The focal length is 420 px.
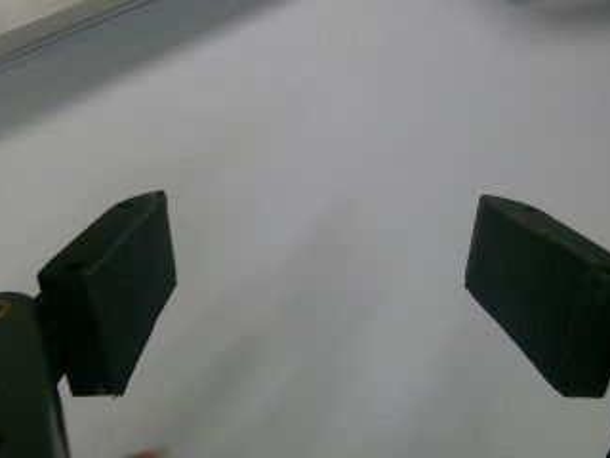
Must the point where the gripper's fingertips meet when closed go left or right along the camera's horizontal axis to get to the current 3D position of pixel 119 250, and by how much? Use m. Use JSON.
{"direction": "left", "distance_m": 0.038}

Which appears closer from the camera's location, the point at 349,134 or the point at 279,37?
the point at 349,134

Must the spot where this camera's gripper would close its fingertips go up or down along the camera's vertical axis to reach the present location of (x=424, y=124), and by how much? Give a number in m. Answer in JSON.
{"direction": "up", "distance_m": 0.051}

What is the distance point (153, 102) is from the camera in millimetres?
206

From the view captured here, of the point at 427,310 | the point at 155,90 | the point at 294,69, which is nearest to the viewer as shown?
the point at 427,310

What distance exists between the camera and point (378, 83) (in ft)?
0.771

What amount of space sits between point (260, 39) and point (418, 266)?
15.9 cm

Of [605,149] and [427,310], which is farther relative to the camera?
[605,149]

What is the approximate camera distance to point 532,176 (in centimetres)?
21.6

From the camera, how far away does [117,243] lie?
78 millimetres

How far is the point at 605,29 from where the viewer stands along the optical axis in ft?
0.960

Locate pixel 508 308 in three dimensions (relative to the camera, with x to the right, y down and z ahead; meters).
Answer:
(0.046, 0.018, 0.094)

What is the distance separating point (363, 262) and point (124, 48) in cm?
17.3

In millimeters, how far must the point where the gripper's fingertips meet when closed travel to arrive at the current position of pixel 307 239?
73

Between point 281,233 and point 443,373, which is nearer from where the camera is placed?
point 443,373

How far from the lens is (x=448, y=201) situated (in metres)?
0.201

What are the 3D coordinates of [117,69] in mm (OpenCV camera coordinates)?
(-99, -84, 214)

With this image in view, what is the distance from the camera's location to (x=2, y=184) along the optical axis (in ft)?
0.569

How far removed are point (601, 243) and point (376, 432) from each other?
145 millimetres

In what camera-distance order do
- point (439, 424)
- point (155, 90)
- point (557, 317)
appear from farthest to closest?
point (155, 90) → point (439, 424) → point (557, 317)

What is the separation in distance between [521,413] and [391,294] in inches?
2.51

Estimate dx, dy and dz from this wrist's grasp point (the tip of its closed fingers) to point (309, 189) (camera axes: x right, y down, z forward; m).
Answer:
(0.000, -0.014, 0.085)

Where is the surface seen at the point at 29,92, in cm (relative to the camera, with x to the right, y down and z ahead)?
(-13.6, -6.7, 19.9)

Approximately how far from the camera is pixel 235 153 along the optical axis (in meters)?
0.198

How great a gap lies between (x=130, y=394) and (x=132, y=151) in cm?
10.7

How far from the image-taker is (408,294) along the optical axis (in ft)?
0.570

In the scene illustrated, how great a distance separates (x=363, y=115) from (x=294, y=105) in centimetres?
3.7
